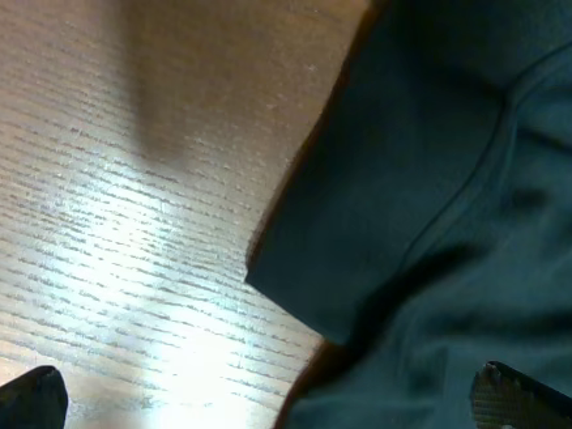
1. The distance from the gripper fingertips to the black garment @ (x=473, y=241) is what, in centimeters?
14.2 cm
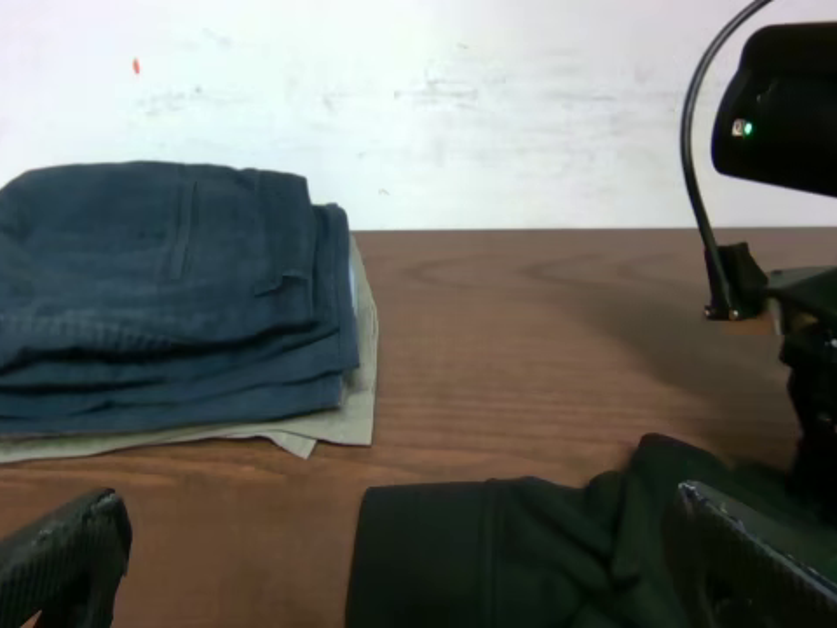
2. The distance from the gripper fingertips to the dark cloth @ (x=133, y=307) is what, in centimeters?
28.0 cm
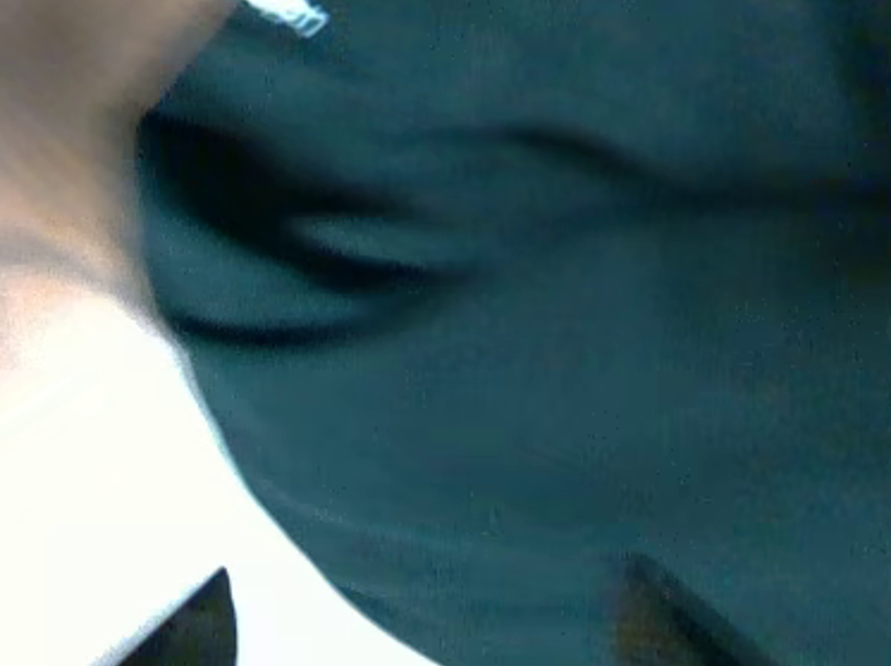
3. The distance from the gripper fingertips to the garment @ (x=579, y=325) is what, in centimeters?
15.9 cm
